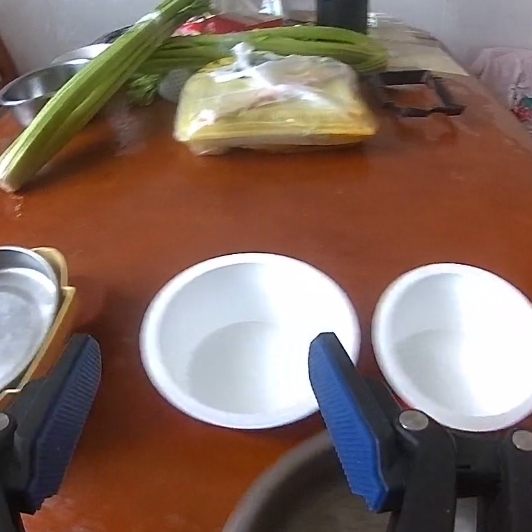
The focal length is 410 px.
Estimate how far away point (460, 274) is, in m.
0.210
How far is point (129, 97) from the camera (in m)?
0.564
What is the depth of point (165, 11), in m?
0.501
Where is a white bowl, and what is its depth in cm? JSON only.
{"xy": [228, 332], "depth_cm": 25.5}
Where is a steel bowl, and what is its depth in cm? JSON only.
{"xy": [29, 89], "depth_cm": 56.8}
